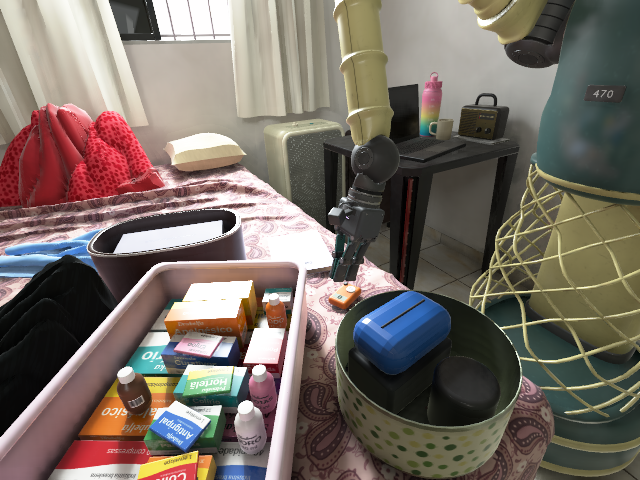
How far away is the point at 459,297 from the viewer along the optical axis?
1616 mm

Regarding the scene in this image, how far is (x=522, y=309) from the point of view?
89.4 centimetres

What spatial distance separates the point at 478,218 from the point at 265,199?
3.996 ft

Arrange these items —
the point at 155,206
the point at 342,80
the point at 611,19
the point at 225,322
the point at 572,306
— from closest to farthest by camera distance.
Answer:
the point at 225,322 < the point at 611,19 < the point at 572,306 < the point at 155,206 < the point at 342,80

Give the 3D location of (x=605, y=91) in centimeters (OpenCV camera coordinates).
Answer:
(52.7, -27.4, 60.2)

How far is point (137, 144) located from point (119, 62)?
45.1 cm

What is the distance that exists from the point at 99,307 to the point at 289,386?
14.09 inches

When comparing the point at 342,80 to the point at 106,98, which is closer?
the point at 106,98

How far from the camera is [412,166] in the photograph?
1205 mm

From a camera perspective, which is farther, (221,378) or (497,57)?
(497,57)

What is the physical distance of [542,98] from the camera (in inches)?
53.98

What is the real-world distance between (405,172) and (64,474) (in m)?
1.15

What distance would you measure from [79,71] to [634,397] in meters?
2.25

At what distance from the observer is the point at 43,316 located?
0.44m

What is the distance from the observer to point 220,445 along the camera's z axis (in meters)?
0.39

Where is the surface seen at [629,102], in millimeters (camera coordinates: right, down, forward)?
(554, -246, 584)

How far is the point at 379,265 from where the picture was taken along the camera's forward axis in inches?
74.93

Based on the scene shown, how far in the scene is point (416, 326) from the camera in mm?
440

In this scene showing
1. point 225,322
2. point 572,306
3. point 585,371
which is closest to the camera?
point 225,322

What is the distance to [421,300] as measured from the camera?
482 mm

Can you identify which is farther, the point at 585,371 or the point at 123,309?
the point at 585,371

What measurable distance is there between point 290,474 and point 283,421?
11.2 cm

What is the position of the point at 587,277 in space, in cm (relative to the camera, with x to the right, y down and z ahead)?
(78.8, 11.0, 96.0)
